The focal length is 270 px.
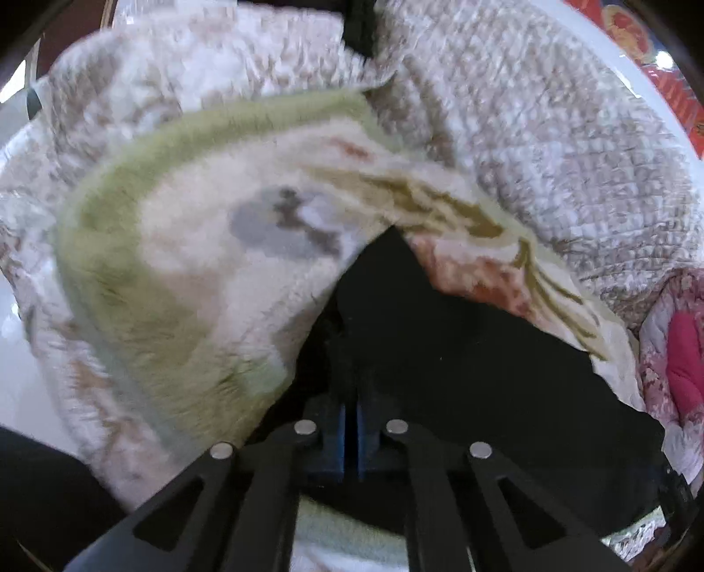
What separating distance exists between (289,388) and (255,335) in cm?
3.0

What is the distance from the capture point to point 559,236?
1.313 ft

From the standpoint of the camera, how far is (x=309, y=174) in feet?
0.739

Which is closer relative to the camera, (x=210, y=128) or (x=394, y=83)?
(x=210, y=128)

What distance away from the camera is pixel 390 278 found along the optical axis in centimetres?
18.5

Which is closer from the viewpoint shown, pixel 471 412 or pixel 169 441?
pixel 169 441

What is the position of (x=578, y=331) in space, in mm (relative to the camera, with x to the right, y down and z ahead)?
(338, 42, 289)

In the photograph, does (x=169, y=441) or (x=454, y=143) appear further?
(x=454, y=143)

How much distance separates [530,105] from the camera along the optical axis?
0.310 metres

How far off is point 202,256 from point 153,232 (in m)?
0.039

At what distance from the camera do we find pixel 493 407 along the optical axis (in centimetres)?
16.0

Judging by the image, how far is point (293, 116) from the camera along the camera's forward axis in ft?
0.767

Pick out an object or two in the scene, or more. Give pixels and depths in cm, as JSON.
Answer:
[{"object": "pants", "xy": [440, 343], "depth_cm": 17.7}]

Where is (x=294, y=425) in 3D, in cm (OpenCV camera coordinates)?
(-1.7, 3.9, 7.9)

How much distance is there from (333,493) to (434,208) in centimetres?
27.9

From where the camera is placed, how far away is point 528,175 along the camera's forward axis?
0.373 meters

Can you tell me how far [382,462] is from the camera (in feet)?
0.223

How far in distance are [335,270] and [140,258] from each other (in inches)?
4.70
